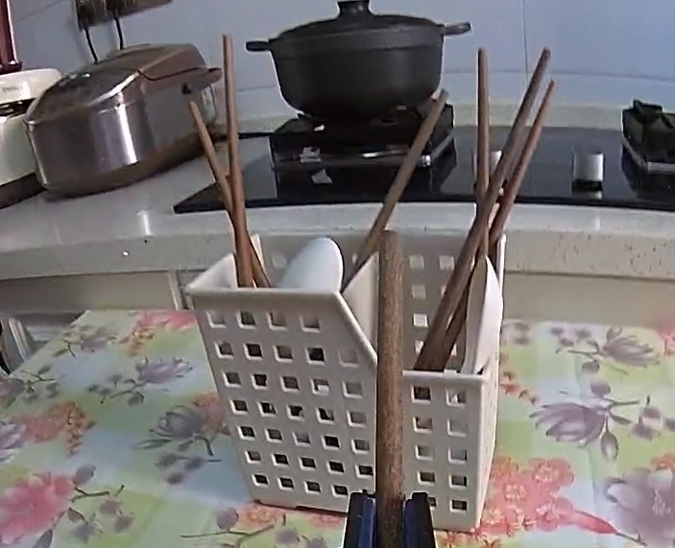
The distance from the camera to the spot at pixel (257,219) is 59.5 cm.
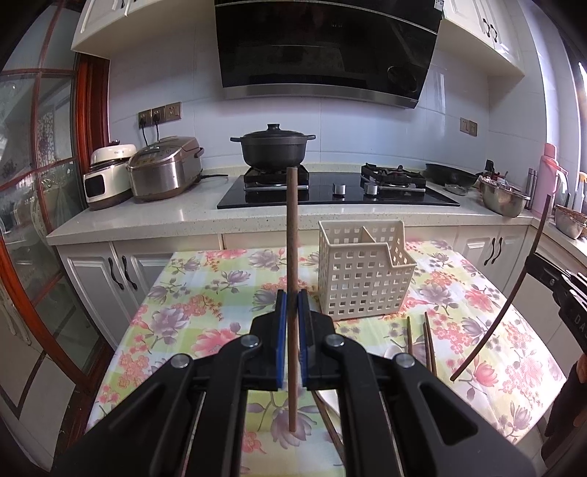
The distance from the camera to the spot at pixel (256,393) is 24.2 cm.
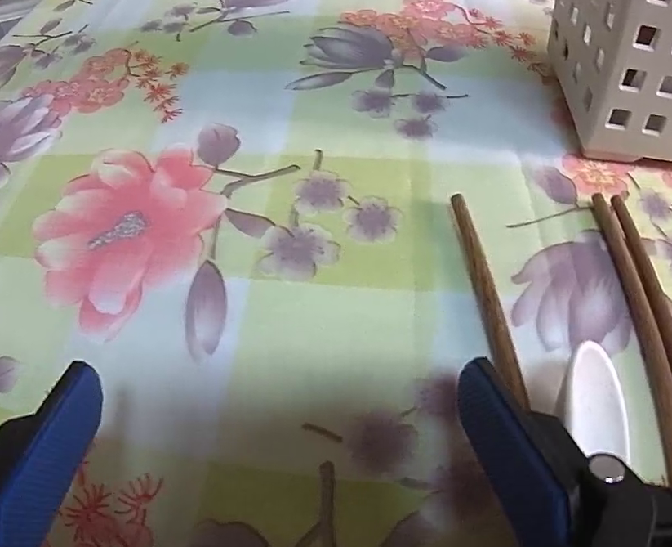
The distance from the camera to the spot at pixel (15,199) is 18.4 cm.
